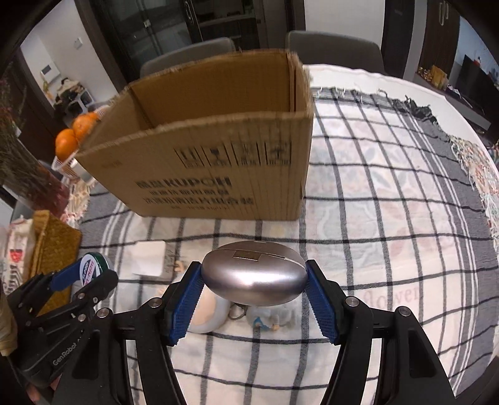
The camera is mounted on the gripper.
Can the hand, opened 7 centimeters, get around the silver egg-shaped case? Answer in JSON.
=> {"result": true}
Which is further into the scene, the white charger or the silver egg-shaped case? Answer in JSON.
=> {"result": "white charger"}
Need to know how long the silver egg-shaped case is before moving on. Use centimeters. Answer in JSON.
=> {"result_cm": 6.0}
